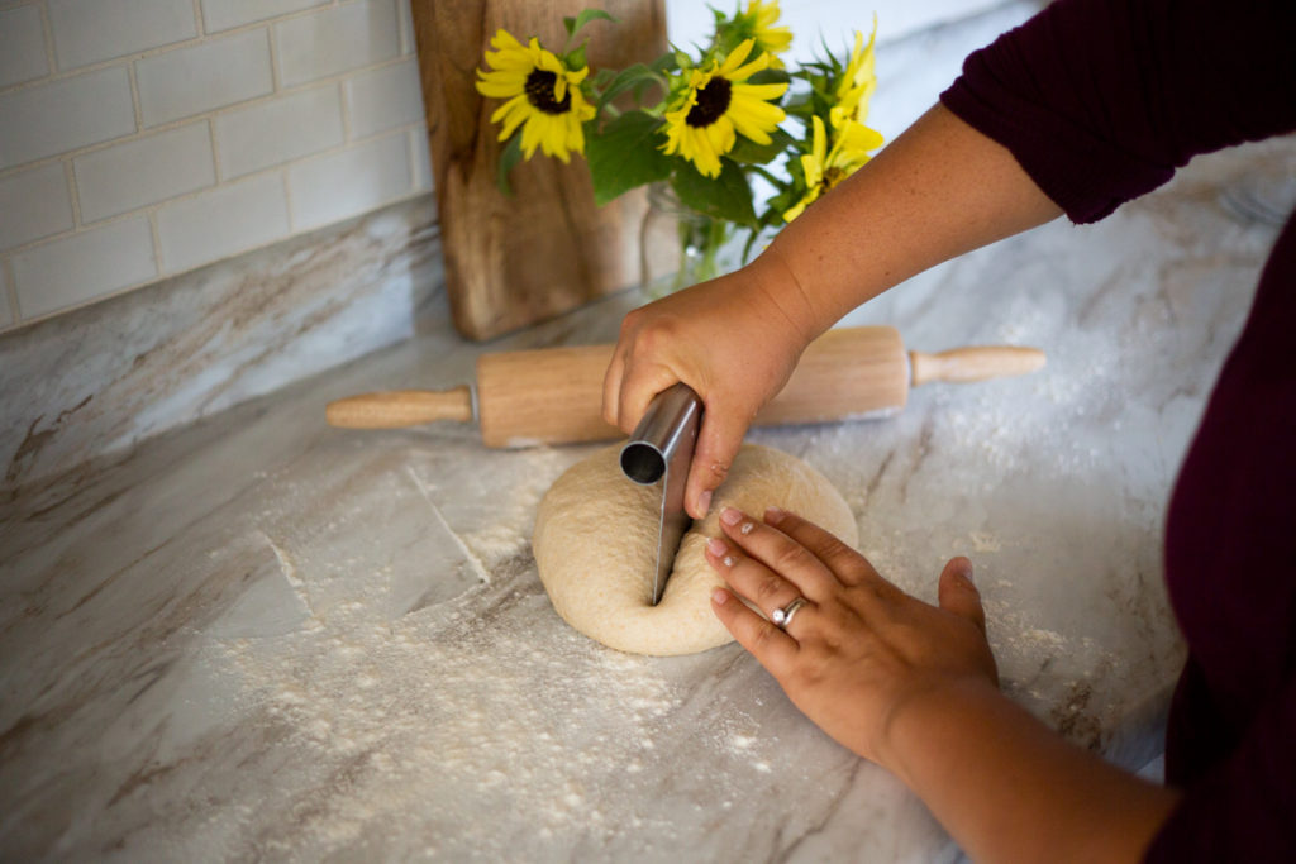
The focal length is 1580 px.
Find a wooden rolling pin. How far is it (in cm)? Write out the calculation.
Location: (580, 373)
Edges: (325, 415), (1040, 363)
Span in the image = sqrt((1040 - 325)^2 + (415 - 363)^2) = 717 px
True span ≈ 44.7 cm
Distance from the camera = focal length * true span / span in the image = 1580 * 44.7 / 717 = 98.5 cm
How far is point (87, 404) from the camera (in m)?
0.95
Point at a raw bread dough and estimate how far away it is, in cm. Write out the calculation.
Location: (625, 548)
Edges: (544, 585), (834, 491)
Span in the image = sqrt((834 - 544)^2 + (585 - 491)^2) = 305 px
True span ≈ 16.5 cm
Distance from the camera = focal length * true span / span in the image = 1580 * 16.5 / 305 = 85.5 cm
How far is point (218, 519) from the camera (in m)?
0.93
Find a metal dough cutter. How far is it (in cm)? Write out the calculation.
Location: (665, 467)
Edges: (654, 604), (667, 388)
Span in the image = sqrt((667 - 654)^2 + (604 - 388)^2) = 216 px
True span ≈ 10.9 cm
Distance from the camera = focal length * true span / span in the image = 1580 * 10.9 / 216 = 79.7 cm
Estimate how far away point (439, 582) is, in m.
0.88
